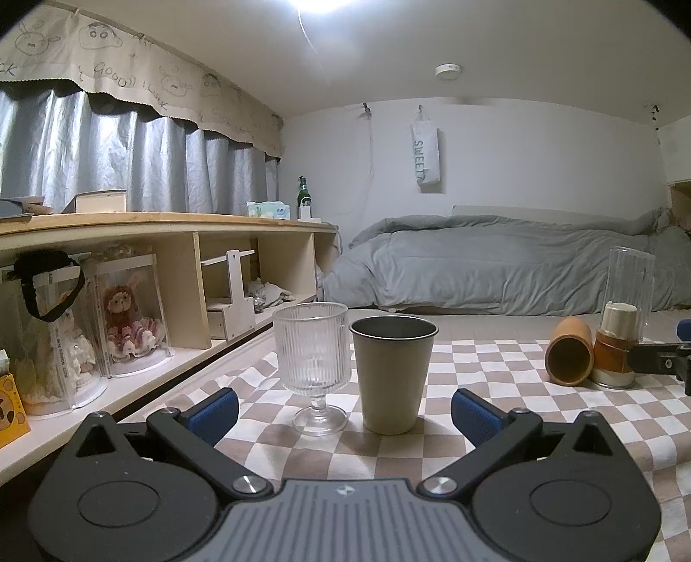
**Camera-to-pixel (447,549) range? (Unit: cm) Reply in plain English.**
From the viewpoint of this photo, pixel (447,549) is 4.2 centimetres away.

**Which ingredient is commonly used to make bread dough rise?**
Yeast

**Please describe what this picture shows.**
The picture shows a robotic gripper facing a clear goblet and a grey-beige cup, with other drinkware to the right, a shelf holding dolls to the left, and grey bedding in the background.

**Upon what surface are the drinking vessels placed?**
They are placed on a surface covered with a brown and white checked cloth.

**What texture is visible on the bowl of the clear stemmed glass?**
Vertical ribbing

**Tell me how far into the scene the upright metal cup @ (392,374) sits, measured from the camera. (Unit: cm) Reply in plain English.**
From the viewpoint of this photo, the upright metal cup @ (392,374) is 28.1 centimetres away.

